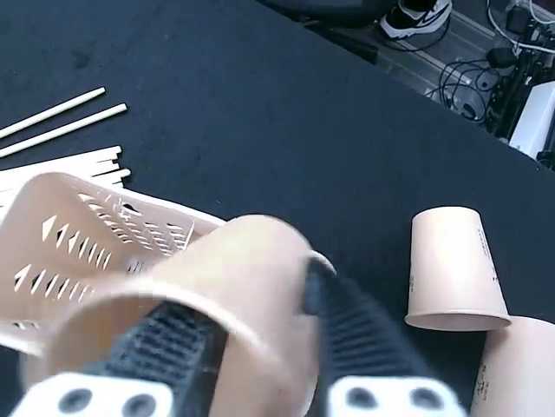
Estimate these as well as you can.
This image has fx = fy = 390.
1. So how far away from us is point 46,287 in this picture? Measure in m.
0.22 metres.
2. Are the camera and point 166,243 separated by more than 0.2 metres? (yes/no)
Yes.
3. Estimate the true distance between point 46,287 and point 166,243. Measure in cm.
7 centimetres.
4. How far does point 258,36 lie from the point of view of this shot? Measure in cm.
40 centimetres.
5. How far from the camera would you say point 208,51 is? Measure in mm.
389 millimetres.
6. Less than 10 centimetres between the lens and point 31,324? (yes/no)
No.
